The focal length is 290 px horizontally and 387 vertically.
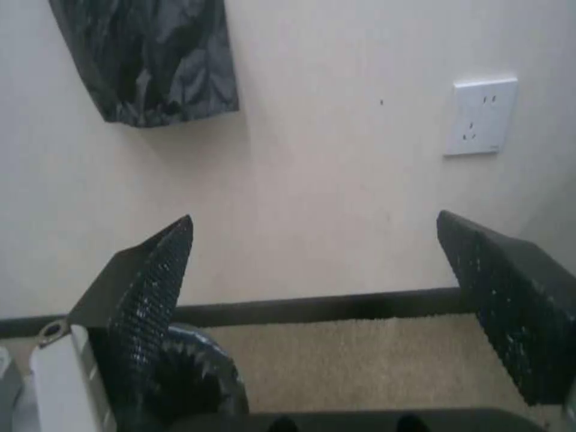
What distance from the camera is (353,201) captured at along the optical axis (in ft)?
1.846

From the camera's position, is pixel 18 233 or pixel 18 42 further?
pixel 18 233

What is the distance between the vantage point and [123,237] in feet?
2.094

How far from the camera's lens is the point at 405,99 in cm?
46.8

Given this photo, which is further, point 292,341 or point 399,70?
point 292,341

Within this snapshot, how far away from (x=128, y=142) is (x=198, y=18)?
24.4cm

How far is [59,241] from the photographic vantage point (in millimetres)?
656

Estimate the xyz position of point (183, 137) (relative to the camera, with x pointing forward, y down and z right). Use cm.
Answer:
(52.5, -10.4, -18.7)

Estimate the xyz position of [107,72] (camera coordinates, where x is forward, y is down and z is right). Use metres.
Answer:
(0.391, -0.144, -0.243)

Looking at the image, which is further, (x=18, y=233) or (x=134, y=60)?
(x=18, y=233)

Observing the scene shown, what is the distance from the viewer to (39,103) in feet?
1.669

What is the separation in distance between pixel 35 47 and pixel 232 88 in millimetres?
325

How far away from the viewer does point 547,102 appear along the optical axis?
452 mm

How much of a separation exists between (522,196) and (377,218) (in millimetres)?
258

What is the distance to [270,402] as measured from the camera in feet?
1.976

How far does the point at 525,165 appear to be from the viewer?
501 millimetres

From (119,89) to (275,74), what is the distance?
225 millimetres

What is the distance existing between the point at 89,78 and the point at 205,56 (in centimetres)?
17.0

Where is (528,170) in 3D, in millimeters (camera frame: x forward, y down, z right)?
(505, -59, 420)

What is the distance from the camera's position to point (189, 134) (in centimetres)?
52.1

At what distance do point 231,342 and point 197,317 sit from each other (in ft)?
0.326
